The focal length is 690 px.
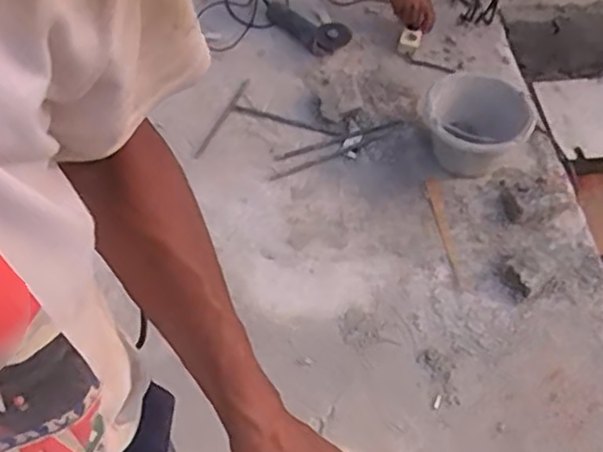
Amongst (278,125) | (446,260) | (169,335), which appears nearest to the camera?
(169,335)

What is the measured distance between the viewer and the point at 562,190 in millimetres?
1706

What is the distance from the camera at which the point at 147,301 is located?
467 millimetres

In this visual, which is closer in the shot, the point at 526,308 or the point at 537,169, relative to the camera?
the point at 526,308

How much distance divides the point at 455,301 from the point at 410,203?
0.951 feet

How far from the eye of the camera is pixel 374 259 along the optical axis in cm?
160.1

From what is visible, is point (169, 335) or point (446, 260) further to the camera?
point (446, 260)

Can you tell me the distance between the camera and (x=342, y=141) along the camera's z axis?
1.809 meters

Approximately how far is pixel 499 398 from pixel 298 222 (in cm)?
59.2

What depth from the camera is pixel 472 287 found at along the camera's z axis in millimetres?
1597

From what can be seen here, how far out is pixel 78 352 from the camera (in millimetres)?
336

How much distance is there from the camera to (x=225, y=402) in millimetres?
464

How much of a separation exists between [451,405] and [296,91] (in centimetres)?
92.3

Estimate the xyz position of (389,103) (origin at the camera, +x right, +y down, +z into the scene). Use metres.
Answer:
(0.241, -0.338, 1.920)

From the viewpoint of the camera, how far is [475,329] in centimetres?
151.6

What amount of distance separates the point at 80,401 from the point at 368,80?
1704 mm

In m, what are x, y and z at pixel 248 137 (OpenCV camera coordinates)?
(-0.139, -0.233, 1.821)

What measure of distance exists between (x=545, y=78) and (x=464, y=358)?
116.7 cm

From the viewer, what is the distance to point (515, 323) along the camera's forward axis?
1525mm

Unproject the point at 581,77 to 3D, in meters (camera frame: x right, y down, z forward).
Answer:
(0.875, -0.465, 2.215)

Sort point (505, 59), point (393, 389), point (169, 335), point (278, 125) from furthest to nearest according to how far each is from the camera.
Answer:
point (505, 59) → point (278, 125) → point (393, 389) → point (169, 335)

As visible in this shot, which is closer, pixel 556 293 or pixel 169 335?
pixel 169 335

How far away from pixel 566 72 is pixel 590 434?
124.1cm
